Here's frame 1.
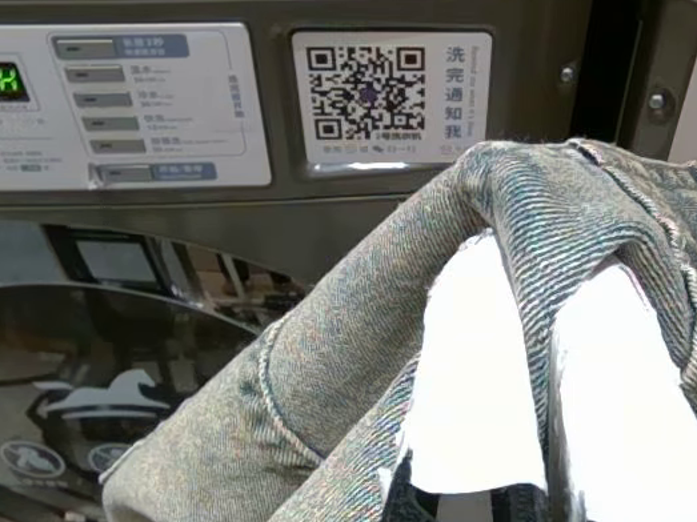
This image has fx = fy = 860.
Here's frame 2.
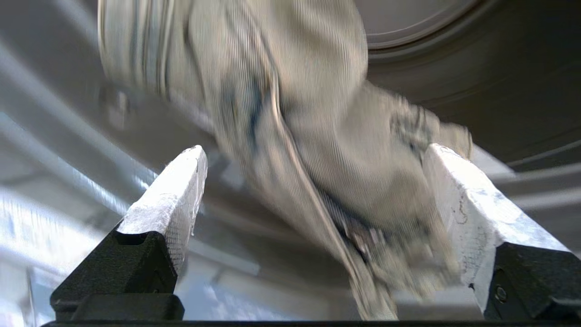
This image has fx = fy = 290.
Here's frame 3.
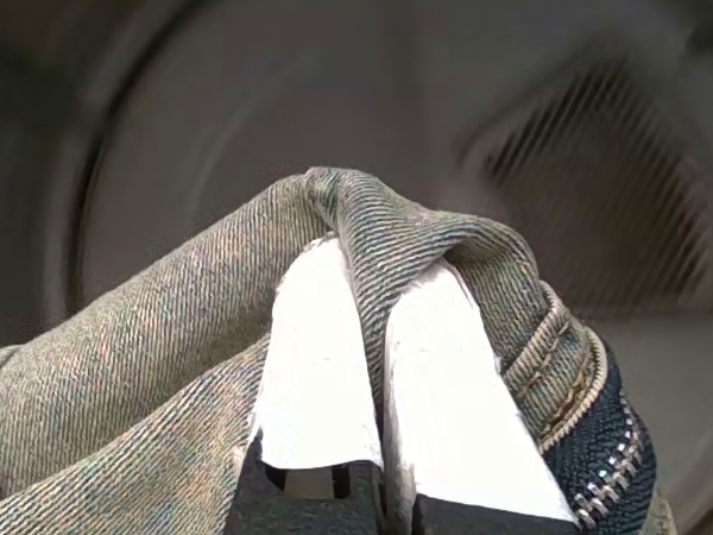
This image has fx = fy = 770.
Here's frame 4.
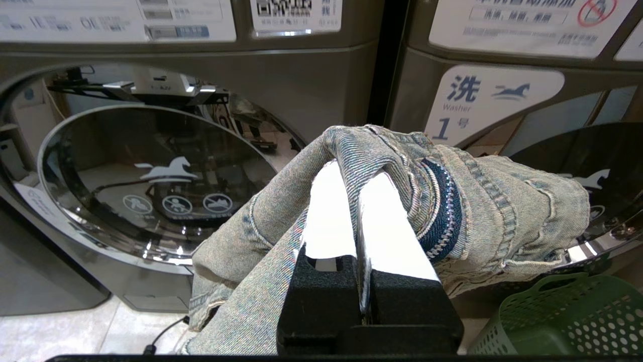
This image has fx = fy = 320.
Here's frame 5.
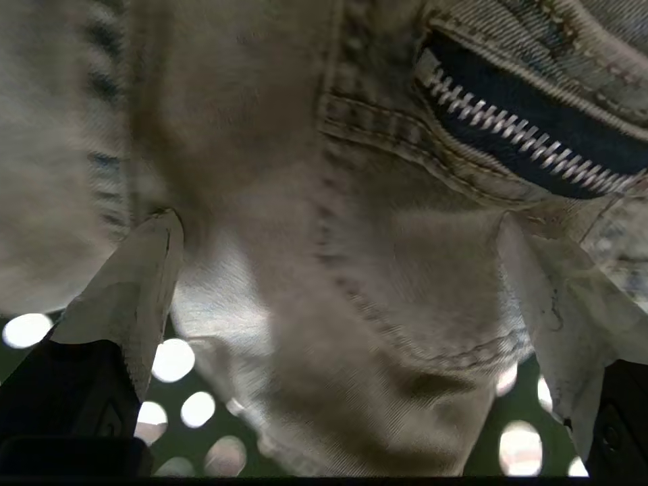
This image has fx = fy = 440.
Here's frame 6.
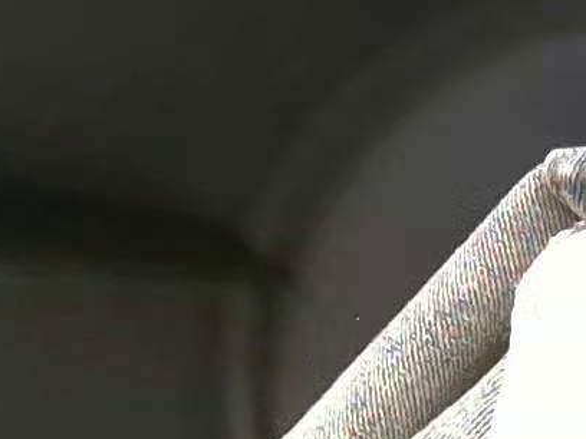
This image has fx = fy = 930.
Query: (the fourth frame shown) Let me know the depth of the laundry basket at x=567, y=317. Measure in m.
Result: Around 0.956 m.
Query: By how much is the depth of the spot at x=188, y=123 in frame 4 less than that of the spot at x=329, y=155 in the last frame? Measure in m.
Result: 0.347 m.
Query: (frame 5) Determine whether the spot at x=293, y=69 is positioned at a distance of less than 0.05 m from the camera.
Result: Nope.
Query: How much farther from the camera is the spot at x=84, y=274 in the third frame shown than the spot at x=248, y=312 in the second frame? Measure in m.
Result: 0.472 m.
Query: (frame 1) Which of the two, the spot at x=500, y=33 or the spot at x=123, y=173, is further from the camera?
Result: The spot at x=123, y=173.
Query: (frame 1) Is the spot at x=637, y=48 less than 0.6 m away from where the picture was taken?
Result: Yep.
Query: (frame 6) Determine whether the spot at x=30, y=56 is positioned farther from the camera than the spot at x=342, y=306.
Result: Nope.
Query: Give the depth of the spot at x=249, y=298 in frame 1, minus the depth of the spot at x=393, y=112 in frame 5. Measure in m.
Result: 0.471 m.
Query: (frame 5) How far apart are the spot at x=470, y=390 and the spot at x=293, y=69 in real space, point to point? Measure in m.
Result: Around 0.113 m.
